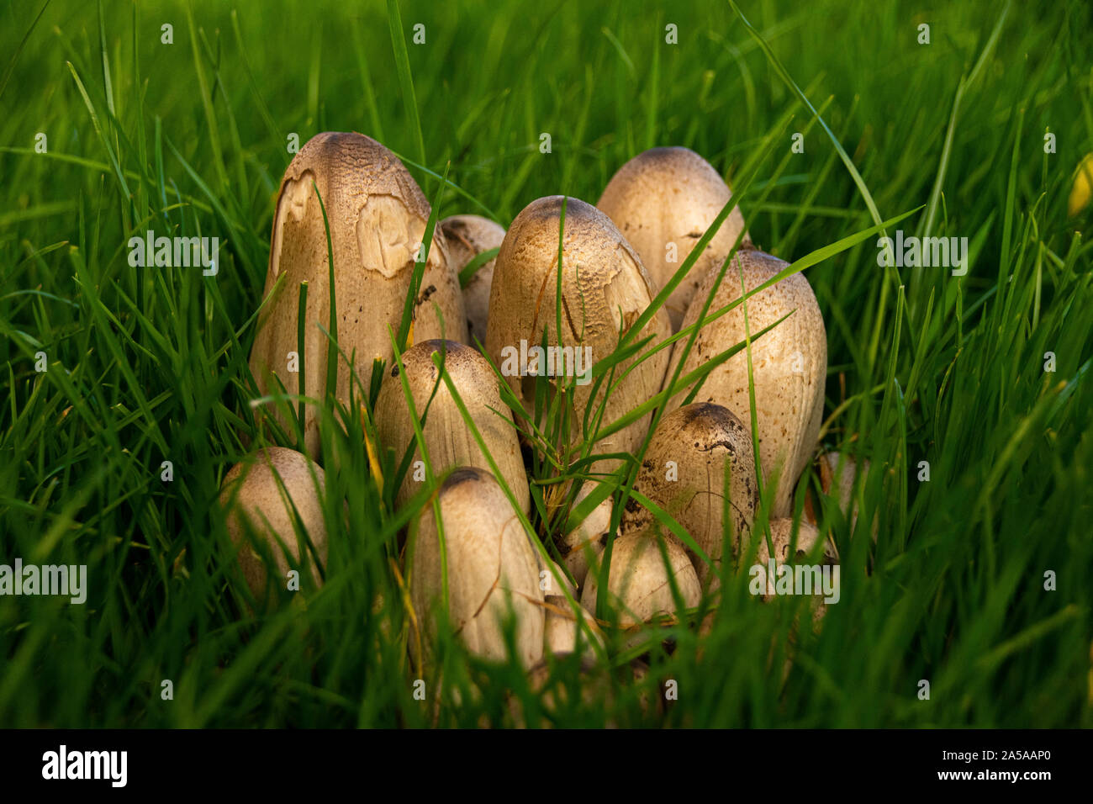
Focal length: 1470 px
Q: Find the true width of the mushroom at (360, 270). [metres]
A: Roughly 0.04 m
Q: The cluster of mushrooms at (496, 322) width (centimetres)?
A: Roughly 12 cm
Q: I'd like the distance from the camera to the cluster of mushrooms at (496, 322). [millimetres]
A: Roughly 296 mm
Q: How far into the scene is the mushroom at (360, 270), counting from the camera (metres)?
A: Roughly 0.29 m
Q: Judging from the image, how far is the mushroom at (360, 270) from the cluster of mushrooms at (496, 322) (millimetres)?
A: Roughly 29 mm
